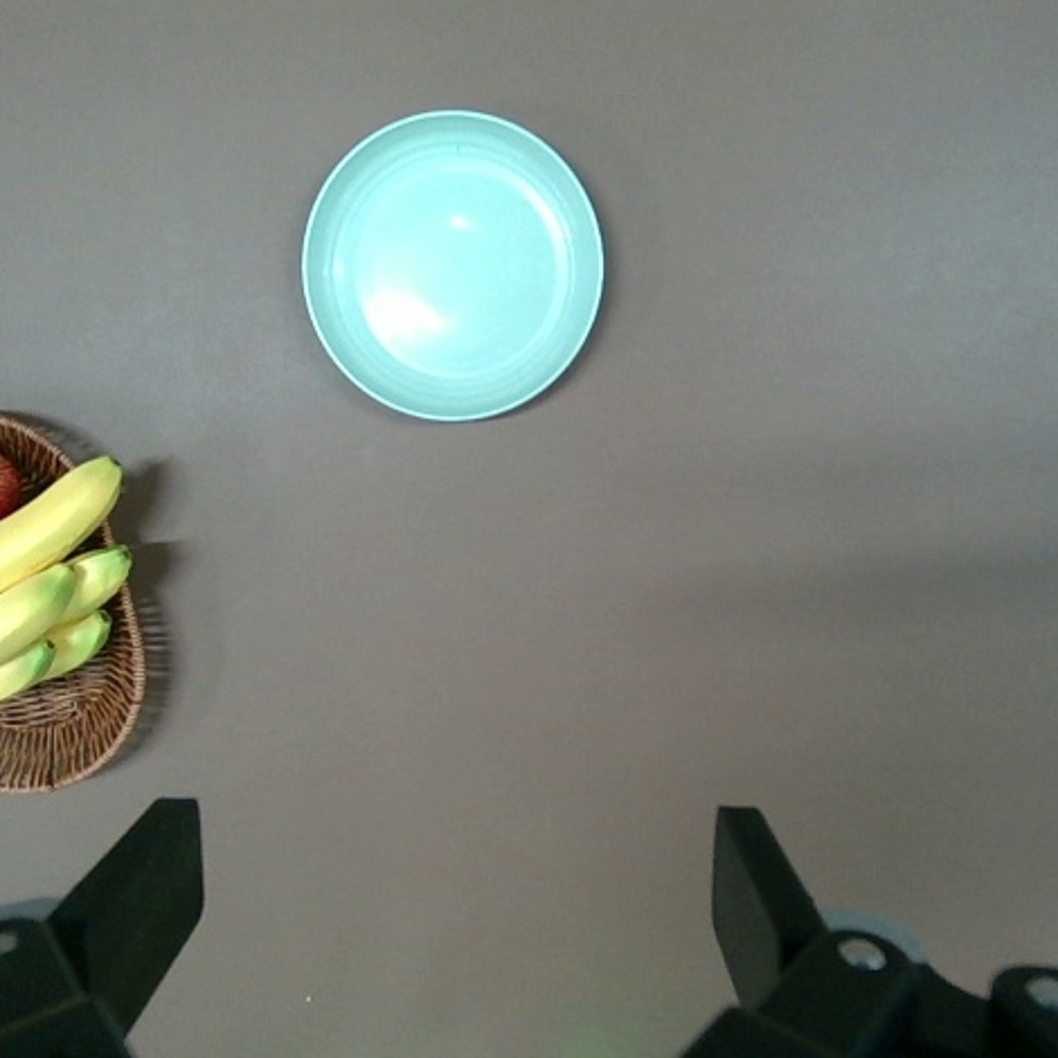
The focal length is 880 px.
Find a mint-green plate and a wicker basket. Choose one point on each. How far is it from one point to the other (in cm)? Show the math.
Mint-green plate: at (453, 264), depth ≈ 59.0 cm
Wicker basket: at (12, 755), depth ≈ 64.1 cm
Gap in the image plane ≈ 47.9 cm
Depth gap = 64.1 − 59.0 = 5.1 cm
Distance = √(gap in the image plane² + depth gap²) = √(47.9² + 5.1²) = 48.2 cm
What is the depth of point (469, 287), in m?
0.59
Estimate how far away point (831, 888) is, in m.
0.66
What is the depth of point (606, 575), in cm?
62.6
